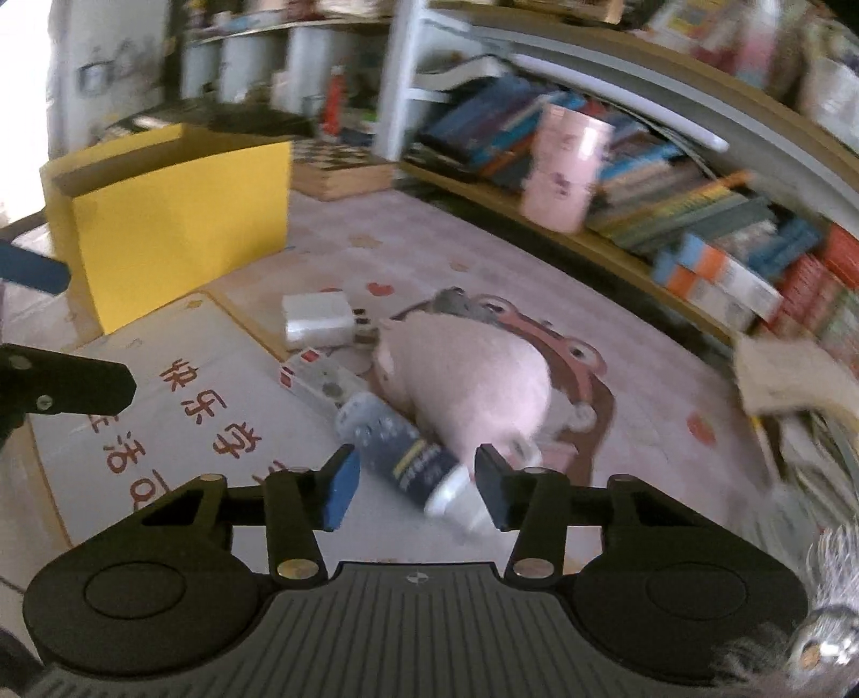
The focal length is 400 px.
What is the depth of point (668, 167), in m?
0.413
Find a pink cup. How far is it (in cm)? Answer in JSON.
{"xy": [570, 142], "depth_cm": 41.6}
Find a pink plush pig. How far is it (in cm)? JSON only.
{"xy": [472, 381], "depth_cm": 20.7}
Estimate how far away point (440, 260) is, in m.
0.443
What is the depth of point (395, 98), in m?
0.541
